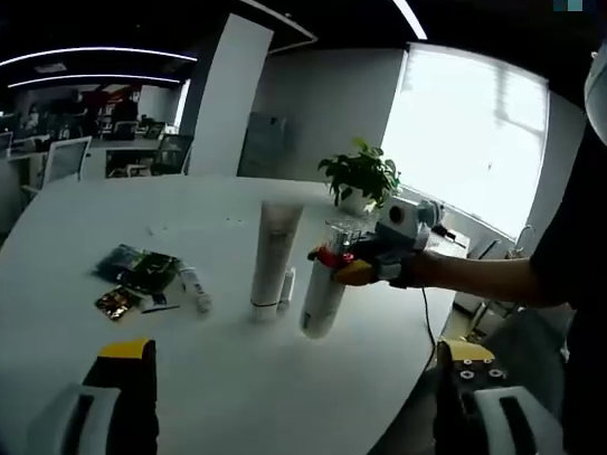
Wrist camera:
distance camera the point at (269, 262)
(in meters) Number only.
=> 0.297
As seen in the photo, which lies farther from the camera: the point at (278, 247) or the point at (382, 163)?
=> point at (382, 163)
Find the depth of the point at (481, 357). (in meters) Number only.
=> 0.074
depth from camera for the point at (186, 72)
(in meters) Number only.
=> 4.592
